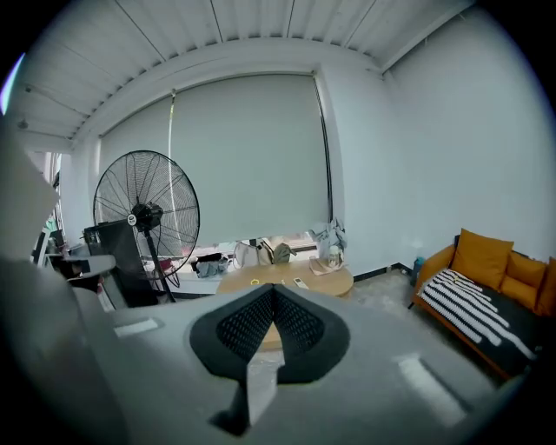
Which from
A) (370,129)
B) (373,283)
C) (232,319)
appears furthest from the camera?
(373,283)

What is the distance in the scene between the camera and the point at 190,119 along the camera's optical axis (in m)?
1.05

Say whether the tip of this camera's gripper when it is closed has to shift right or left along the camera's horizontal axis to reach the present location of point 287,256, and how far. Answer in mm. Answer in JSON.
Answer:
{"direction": "right", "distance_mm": 114}

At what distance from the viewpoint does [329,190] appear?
53.80 inches

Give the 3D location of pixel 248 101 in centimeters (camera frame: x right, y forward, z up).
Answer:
(-28.9, 108.4, 125.5)

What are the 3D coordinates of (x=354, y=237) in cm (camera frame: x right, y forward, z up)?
(81.2, 120.8, -18.2)

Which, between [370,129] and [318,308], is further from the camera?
[370,129]

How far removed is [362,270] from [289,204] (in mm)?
1159

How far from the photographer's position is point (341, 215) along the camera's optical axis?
3.976 ft

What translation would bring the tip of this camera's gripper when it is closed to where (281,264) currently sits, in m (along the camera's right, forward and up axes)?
(0.066, 1.035, -0.352)

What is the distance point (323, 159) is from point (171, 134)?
1707mm

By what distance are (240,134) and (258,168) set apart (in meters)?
0.41

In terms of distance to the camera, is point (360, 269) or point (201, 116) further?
point (360, 269)

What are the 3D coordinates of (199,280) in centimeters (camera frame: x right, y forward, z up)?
(-80.3, 119.6, -64.0)

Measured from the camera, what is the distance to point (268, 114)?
44.99 inches

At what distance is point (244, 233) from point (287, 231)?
46.0 cm

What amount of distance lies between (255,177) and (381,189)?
4.370 ft

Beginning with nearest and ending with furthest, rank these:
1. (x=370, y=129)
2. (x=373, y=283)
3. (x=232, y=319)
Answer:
(x=232, y=319), (x=370, y=129), (x=373, y=283)

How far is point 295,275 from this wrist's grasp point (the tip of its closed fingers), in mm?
955

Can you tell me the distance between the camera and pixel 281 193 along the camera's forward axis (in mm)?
1327

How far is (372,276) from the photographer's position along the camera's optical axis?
134.9cm

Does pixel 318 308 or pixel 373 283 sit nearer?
pixel 318 308

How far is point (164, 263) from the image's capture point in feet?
3.90

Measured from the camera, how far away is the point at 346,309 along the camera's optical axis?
0.06m

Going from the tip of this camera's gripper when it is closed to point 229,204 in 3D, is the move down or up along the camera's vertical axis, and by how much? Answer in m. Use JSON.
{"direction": "up", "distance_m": 0.208}

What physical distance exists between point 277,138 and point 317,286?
1368 mm

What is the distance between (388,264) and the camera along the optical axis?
134.3 centimetres
